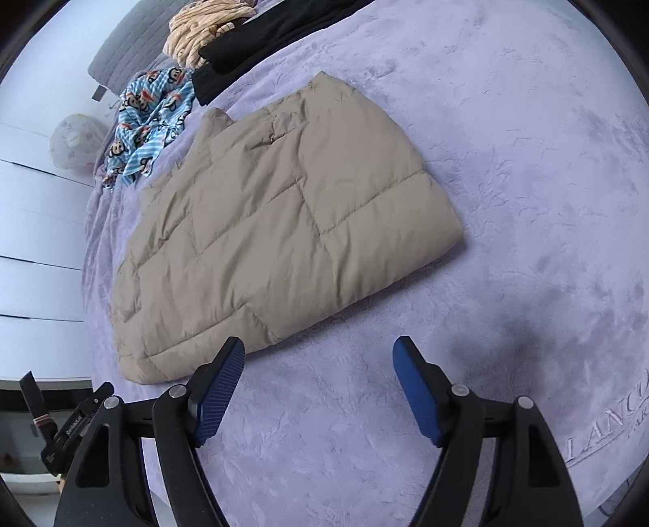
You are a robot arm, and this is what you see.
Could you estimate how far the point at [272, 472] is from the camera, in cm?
23.4 cm
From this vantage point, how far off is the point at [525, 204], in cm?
15.4 cm
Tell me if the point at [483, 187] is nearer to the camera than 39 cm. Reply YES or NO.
YES
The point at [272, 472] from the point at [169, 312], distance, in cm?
23.1 cm
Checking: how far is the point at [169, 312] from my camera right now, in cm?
24.7 cm
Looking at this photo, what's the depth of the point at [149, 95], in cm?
46.7 cm
